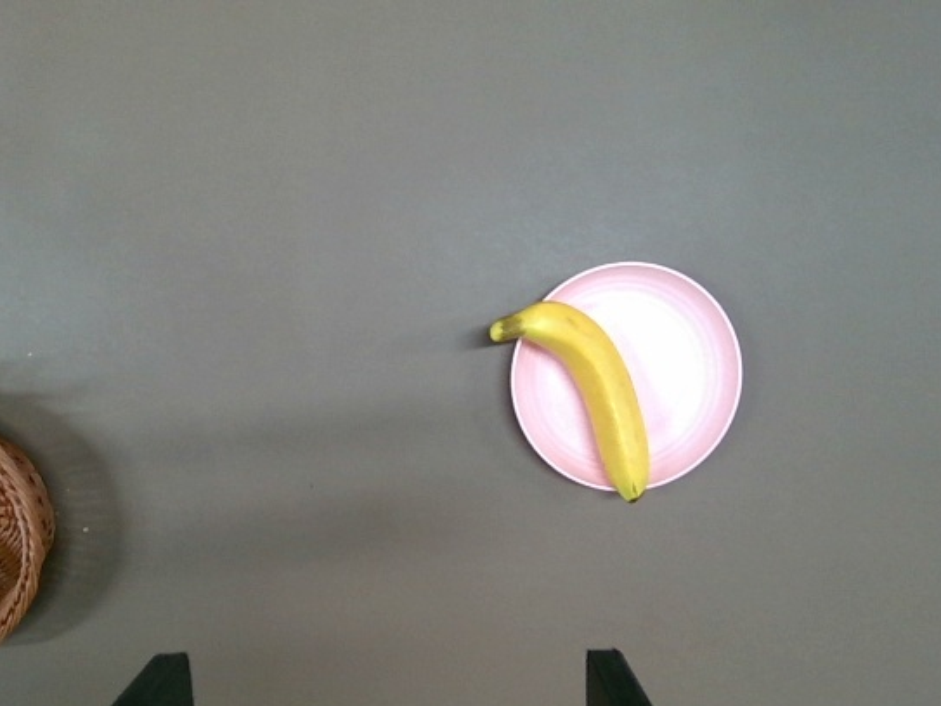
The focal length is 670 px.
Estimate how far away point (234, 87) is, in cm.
57.5
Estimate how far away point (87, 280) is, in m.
0.603
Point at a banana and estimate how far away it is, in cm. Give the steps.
Position in the image: (555, 325)
Edges: (527, 309), (649, 458)
Size in pixels = √((649 - 527)² + (458 - 309)²) = 193 px
True size ≈ 16.3 cm
Distance from the camera = focal length · true size / size in pixels = 670 · 16.3 / 193 = 56.6 cm
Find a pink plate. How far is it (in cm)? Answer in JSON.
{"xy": [669, 330], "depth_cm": 57.8}
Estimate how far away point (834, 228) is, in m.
0.569
